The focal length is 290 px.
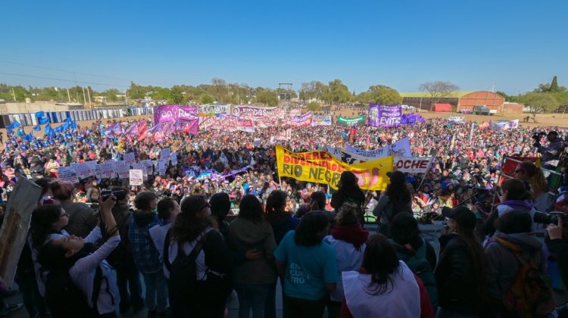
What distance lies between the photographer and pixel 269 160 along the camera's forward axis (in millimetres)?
13898

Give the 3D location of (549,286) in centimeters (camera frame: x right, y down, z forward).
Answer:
(173, 83, 192)

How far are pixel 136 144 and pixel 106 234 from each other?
58.7 ft

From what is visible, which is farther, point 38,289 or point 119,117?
point 119,117

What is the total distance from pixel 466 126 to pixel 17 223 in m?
33.6

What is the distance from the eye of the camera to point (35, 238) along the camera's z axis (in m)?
2.05

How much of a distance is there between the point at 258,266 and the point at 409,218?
3.84 ft

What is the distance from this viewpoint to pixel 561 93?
7719 cm

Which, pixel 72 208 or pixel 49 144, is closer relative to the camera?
pixel 72 208

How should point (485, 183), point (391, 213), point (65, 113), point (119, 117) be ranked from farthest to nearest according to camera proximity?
point (119, 117), point (65, 113), point (485, 183), point (391, 213)

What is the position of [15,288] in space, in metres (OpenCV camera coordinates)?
(-2.98, 1.44, 3.27)

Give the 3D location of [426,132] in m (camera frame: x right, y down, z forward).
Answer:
(12.53, -2.37, 25.98)

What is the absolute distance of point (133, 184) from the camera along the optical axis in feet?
29.7

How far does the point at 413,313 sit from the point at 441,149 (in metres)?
17.7

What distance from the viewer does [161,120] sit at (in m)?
18.9

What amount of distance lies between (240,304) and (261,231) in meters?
0.78

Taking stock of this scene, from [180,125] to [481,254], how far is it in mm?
19872

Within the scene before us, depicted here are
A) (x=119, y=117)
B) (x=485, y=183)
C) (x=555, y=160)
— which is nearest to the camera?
(x=555, y=160)

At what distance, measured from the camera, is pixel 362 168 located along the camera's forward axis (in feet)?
23.8

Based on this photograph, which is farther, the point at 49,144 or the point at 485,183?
the point at 49,144

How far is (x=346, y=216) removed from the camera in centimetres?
206

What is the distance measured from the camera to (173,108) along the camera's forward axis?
19031mm

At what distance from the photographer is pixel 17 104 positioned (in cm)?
4328
